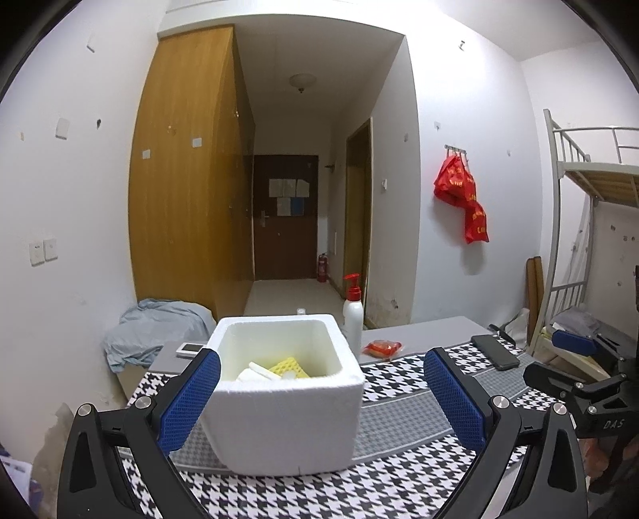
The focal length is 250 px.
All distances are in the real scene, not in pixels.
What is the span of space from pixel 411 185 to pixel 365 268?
1.151 meters

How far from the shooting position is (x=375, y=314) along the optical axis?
219.2 centimetres

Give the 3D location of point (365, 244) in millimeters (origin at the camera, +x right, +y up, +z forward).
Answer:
(471, 361, 2594)

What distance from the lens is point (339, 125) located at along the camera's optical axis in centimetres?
301.2

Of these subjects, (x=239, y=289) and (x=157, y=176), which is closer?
(x=157, y=176)

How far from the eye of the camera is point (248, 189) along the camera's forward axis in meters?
3.184

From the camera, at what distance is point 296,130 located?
3502 mm

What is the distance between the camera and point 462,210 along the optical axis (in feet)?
4.785

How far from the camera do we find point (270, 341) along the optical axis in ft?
1.177

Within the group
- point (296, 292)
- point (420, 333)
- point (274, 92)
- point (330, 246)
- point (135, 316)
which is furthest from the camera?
point (330, 246)

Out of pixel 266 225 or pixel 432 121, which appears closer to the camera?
pixel 432 121

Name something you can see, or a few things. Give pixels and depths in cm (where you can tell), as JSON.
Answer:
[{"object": "crumpled blue-grey cloth", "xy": [156, 331], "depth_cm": 104.6}, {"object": "bunk bed", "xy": [590, 208]}, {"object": "yellow mesh sponge", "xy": [288, 368]}, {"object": "houndstooth cloth", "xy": [399, 375], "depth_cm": 46.7}, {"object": "white foam box", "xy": [286, 393], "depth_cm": 20.4}]

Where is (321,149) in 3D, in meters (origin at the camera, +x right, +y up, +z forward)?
(0.001, 2.114, 3.652)

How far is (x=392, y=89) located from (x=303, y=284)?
2968 mm

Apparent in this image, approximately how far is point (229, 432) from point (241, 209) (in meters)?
2.704

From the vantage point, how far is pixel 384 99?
1.650 meters

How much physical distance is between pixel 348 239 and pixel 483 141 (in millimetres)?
1945

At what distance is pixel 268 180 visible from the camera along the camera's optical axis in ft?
11.978
